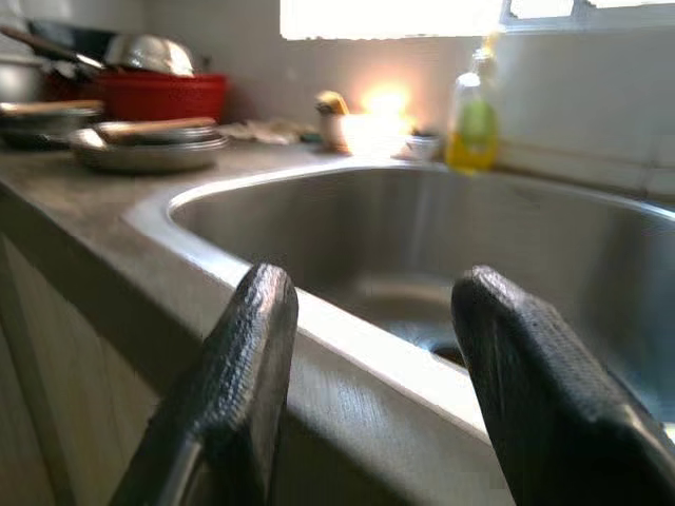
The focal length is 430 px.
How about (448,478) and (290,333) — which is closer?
(290,333)

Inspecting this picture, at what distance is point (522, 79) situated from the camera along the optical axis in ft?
1.92

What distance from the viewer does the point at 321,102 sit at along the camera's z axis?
68.5 cm

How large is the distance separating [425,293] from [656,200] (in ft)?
1.00

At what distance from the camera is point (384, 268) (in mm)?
651

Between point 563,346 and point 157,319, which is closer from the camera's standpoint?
point 563,346

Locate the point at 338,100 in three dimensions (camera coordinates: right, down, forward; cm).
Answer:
(0.2, -22.9, 66.9)

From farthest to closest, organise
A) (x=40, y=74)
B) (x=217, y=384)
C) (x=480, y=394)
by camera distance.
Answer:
(x=40, y=74)
(x=480, y=394)
(x=217, y=384)

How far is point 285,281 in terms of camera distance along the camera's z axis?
0.313 feet

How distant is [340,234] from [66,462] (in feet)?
2.52

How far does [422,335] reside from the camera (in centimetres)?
56.7

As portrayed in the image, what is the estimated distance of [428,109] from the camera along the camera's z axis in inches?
27.29

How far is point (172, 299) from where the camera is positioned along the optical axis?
0.714 ft

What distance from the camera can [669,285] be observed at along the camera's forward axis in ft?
1.40

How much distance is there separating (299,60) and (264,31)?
125 mm

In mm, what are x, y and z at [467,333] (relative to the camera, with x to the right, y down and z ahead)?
(29, 19, 95)

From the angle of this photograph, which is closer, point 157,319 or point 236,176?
point 157,319

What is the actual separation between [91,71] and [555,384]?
101.9 cm

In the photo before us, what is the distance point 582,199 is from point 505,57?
226mm

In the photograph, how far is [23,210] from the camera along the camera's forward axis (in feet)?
1.23

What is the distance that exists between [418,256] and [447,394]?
1.629 feet

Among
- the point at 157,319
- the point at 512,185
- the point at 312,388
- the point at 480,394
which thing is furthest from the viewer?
the point at 512,185

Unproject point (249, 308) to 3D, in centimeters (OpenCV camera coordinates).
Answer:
(-1.6, 1.1, 7.7)
